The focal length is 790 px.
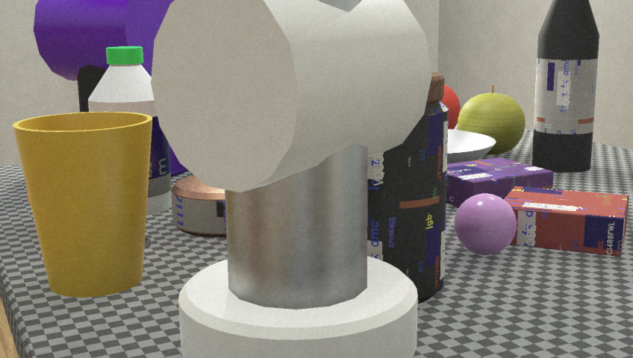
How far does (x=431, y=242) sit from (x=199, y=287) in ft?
0.457

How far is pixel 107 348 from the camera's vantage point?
41.0cm

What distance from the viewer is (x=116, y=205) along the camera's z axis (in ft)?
1.546

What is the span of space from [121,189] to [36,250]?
14.3 centimetres

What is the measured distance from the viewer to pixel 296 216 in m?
0.358

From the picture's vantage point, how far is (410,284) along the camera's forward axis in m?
0.399

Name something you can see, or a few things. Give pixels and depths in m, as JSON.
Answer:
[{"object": "box", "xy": [569, 220], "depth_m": 0.553}, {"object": "ball", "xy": [485, 224], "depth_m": 0.530}, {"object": "cup", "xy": [88, 197], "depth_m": 0.461}]

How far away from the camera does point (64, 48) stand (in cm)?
78.4

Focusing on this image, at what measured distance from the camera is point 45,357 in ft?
1.314

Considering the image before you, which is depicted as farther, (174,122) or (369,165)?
(369,165)

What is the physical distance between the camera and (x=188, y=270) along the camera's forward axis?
528 mm

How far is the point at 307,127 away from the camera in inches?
12.79

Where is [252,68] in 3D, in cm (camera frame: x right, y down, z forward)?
(-2.6, -4.6, 32.7)

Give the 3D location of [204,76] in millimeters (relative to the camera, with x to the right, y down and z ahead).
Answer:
(-49, -45, 347)

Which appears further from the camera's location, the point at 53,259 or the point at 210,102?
the point at 53,259

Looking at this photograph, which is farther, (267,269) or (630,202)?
(630,202)

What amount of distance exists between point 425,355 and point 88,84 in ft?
1.707

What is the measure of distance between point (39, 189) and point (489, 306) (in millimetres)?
273
